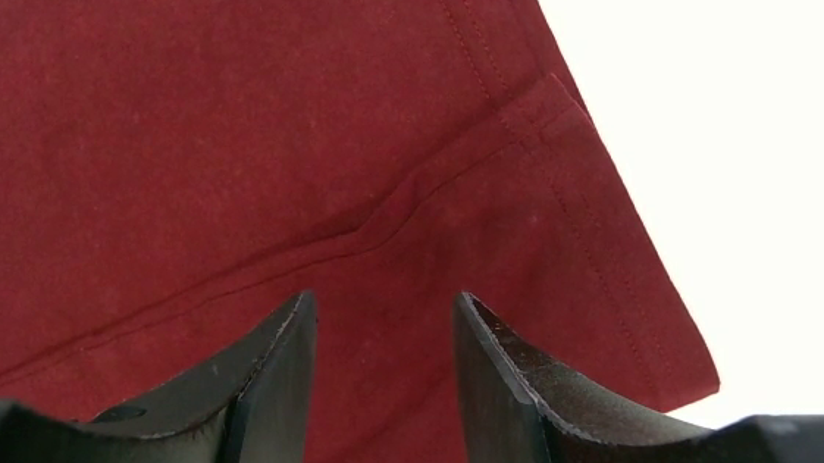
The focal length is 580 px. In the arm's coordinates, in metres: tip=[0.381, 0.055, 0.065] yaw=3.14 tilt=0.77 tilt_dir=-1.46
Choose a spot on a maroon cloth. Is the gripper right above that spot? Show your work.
Maroon cloth: at (201, 99)
Spot straight below the gripper: (399, 273)
Gap right in the picture ≈ -0.068 m
Gap up in the picture ≈ 0.059 m
Picture right, in the arm's axes = (cos(yaw), sin(yaw)) = (cos(3.14), sin(3.14)) = (-1.000, 0.002)
Picture up, in the arm's axes = (-sin(yaw), cos(yaw)) = (-0.002, -1.000)
Move = gap right × picture right + gap up × picture up = -0.068 × (-1.000, 0.002) + 0.059 × (-0.002, -1.000) = (0.068, -0.059) m
Target = tip + move = (0.381, 0.055) + (0.068, -0.059) = (0.449, -0.004) m
Length of the move = √(0.068² + (-0.059)²) = 0.090 m
Lined up (within 0.02 m)? 0.090 ≥ 0.02, so no
